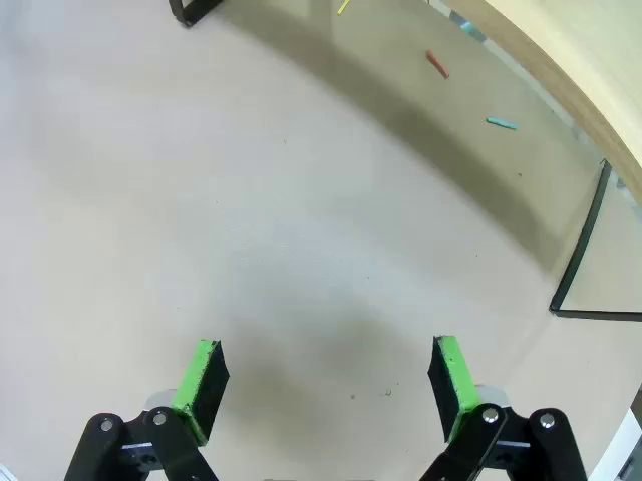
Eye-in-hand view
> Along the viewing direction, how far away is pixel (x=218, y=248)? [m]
It's about 0.239 m away.
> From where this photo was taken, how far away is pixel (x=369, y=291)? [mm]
Depth: 249 mm.
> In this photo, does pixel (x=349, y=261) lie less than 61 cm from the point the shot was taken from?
Yes
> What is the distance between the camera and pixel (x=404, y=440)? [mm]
Around 243 mm.
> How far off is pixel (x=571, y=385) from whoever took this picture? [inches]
Around 10.4 in.
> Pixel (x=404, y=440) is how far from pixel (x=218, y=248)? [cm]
About 19.7 cm.
